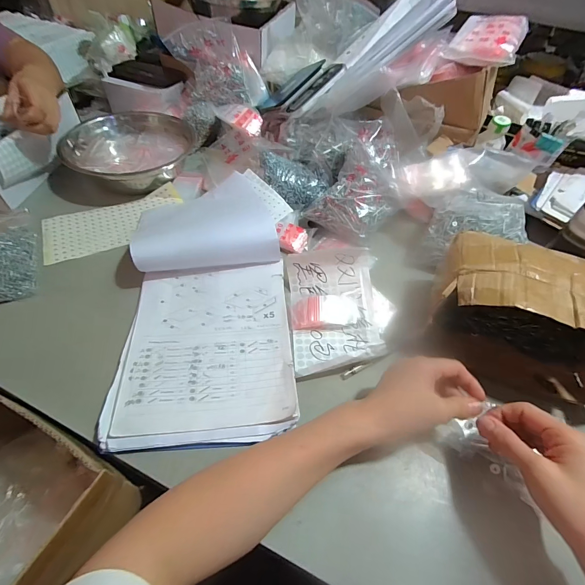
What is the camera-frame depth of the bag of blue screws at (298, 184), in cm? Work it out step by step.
Opposite edges: (264, 151), (314, 201)
Real span across the line of sight ~ 13.6 cm
Span in pixels = sqrt((314 - 264)**2 + (201 - 151)**2) = 71 px
Focal length ~ 330 px
Distance = focal length * real span / span in pixels = 330 * 13.6 / 71 = 63.2 cm
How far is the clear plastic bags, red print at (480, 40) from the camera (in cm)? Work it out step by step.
Opposite edges: (443, 55), (527, 20)
Real span across the line of sight ~ 17.0 cm
Span in pixels = sqrt((527 - 443)**2 + (55 - 20)**2) = 91 px
Distance = focal length * real span / span in pixels = 330 * 17.0 / 91 = 61.6 cm
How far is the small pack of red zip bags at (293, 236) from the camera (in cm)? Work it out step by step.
Opposite edges: (292, 223), (292, 253)
Real span across the line of sight ~ 5.2 cm
Span in pixels = 253 - 223 = 30 px
Distance = focal length * real span / span in pixels = 330 * 5.2 / 30 = 57.2 cm
